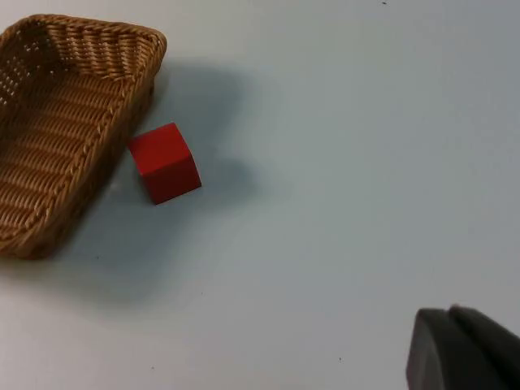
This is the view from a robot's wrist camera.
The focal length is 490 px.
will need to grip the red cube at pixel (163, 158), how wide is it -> 0.048 m
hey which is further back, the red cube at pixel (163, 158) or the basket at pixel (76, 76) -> the basket
